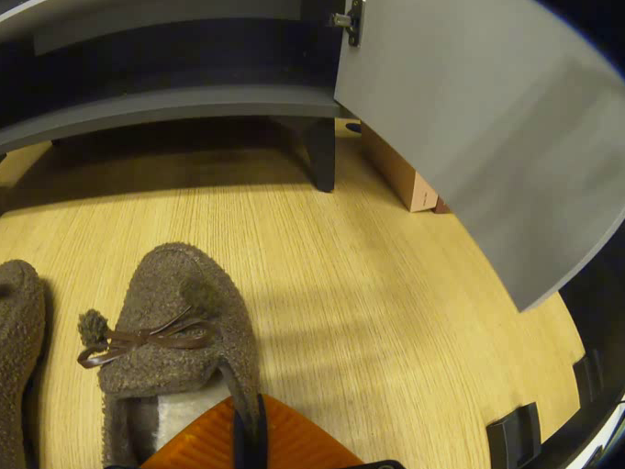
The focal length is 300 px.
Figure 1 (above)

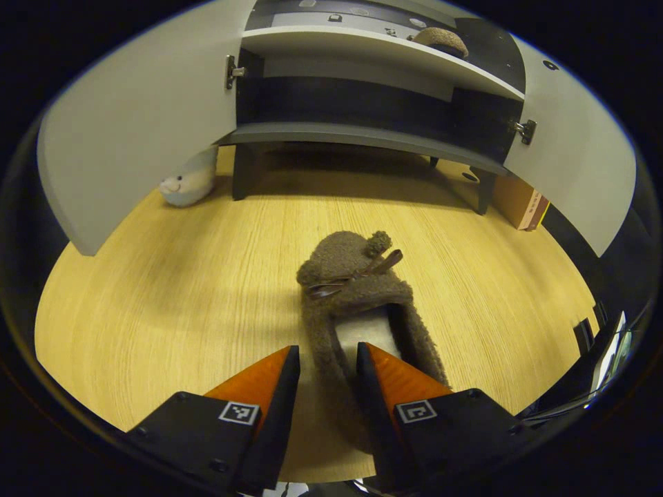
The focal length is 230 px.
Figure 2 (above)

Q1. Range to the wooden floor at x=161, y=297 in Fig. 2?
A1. Approximately 19.5 cm.

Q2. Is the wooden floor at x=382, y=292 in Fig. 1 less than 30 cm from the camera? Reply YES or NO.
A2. YES.

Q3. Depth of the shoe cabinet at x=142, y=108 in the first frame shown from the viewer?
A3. Somewhere near 22.7 cm.

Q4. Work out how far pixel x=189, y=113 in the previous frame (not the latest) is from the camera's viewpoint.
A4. Somewhere near 23.8 cm.

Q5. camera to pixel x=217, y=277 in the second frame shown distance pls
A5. I'd estimate 22.9 cm.

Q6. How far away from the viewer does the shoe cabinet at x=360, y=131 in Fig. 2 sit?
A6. It's roughly 28.7 cm from the lens.

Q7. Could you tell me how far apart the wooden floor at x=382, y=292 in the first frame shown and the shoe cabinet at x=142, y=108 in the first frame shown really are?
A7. Around 29.5 cm, point to point.

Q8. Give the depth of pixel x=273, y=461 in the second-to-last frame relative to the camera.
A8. Close to 7.0 cm.

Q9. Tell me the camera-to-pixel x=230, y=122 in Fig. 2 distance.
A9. 23.1 cm.

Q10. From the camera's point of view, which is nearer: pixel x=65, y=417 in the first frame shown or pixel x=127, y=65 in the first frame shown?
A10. Pixel x=65, y=417 in the first frame shown is the nearer one.

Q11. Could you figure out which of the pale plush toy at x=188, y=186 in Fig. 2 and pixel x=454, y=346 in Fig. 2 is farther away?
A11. That would be the pale plush toy at x=188, y=186 in Fig. 2.

